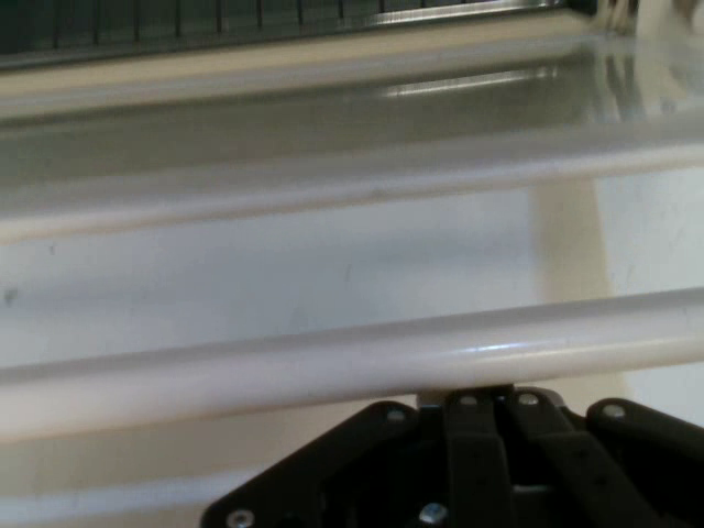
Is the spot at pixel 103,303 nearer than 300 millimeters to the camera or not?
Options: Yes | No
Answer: No
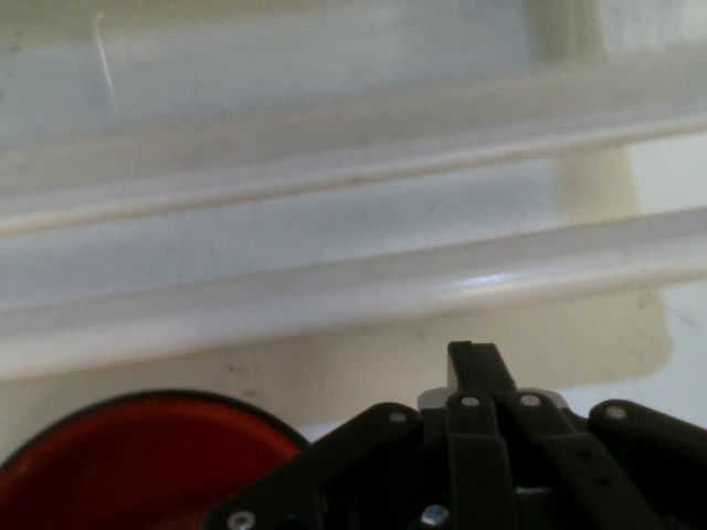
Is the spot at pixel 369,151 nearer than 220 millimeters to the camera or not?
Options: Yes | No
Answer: Yes
